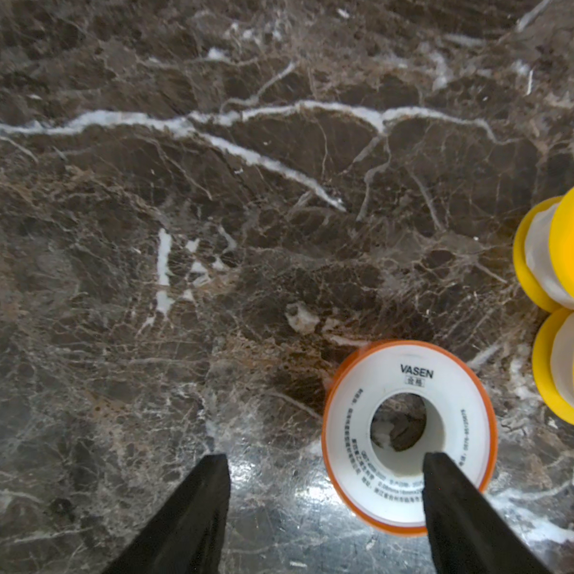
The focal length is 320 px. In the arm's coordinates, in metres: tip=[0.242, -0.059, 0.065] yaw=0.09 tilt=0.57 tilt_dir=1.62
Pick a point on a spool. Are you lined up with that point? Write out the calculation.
Spool: pixel (376, 477)
Spot straight below the gripper: (321, 426)
Offset right in the picture ≈ 0.022 m
Offset up in the picture ≈ -0.019 m
Picture right, in the arm's axes = (cos(yaw), sin(yaw)) = (cos(0.09), sin(0.09)) = (0.996, 0.090)
Picture up, in the arm's axes = (-sin(yaw), cos(yaw)) = (-0.090, 0.996)
Move = offset right × picture right + offset up × picture up = 0.022 × (0.996, 0.090) + (-0.019) × (-0.090, 0.996) = (0.024, -0.017) m
New position = tip + move = (0.242, -0.059) + (0.024, -0.017) = (0.266, -0.076) m
Length of the move = √(0.024² + (-0.017)²) = 0.029 m
Lined up (within 0.02 m)? 0.029 ≥ 0.02, so no
